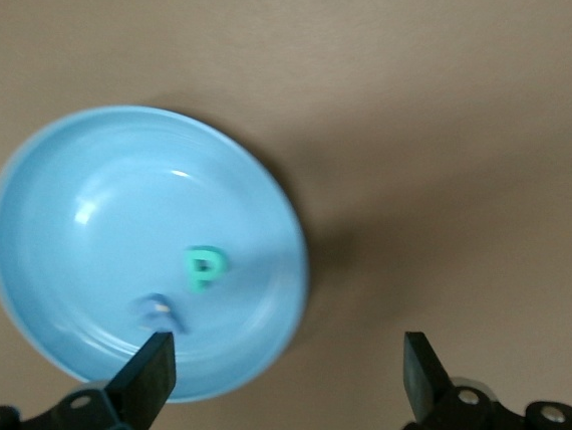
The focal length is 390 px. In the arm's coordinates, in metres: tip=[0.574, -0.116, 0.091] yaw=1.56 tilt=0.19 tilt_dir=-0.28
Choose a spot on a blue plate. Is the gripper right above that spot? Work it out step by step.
Blue plate: pixel (138, 224)
Where the gripper would land: (304, 262)
Gap right in the picture: about -0.109 m
Gap up in the picture: about 0.018 m
Picture right, in the arm's axes = (cos(yaw), sin(yaw)) = (cos(1.56), sin(1.56)) = (0.011, 1.000)
Picture up, in the arm's axes = (-sin(yaw), cos(yaw)) = (-1.000, 0.011)
Move = gap right * picture right + gap up * picture up = -0.109 * (0.011, 1.000) + 0.018 * (-1.000, 0.011) = (-0.019, -0.109) m
Goal = tip + move = (0.574, -0.116) + (-0.019, -0.109) = (0.555, -0.225) m
Length of the move = sqrt((-0.019)^2 + (-0.109)^2) = 0.111 m
Lined up (within 0.02 m)? 0.111 >= 0.02, so no
